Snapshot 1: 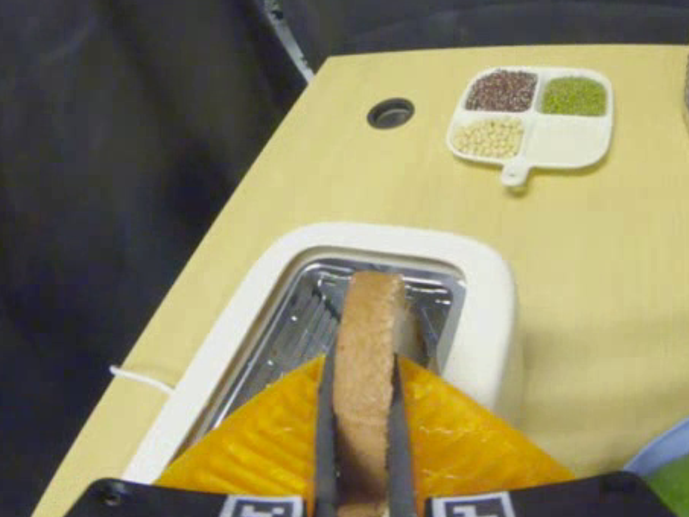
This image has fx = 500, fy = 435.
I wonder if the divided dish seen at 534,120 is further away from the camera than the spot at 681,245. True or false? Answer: True
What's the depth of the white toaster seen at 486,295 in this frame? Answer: Looks like 0.183m.
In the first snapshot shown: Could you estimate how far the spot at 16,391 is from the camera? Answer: Estimated at 0.486m.
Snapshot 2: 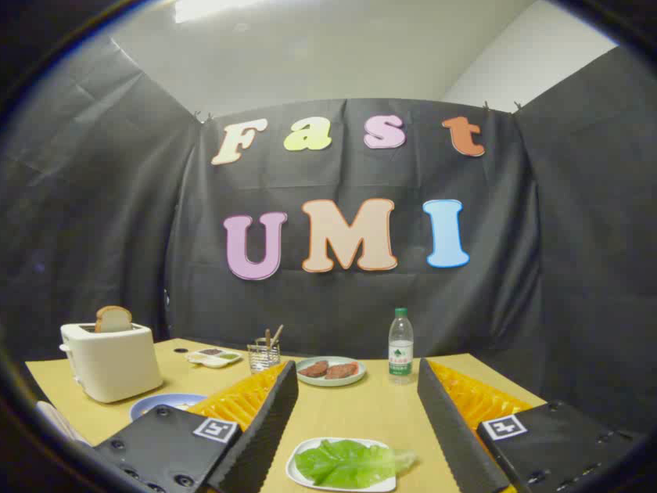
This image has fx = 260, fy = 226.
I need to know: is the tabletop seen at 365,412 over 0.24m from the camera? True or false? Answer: True
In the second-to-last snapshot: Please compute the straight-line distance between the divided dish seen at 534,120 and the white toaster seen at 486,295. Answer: Best guess: 0.344m.
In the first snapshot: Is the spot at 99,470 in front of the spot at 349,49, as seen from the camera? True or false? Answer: True
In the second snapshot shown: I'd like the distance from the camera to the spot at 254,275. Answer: The depth is 1.061m.
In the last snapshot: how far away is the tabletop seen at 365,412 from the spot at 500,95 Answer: Roughly 1.836m in a straight line.
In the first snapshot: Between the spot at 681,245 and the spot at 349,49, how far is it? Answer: Close to 0.612m.
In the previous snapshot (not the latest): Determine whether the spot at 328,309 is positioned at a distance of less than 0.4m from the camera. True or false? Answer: True
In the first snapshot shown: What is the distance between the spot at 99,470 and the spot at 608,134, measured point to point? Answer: Just about 0.582m.
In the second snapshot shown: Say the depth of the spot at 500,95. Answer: That's 1.011m.
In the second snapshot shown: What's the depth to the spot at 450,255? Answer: The camera is 0.921m from the spot at 450,255.
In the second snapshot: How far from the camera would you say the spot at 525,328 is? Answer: Approximately 0.763m.
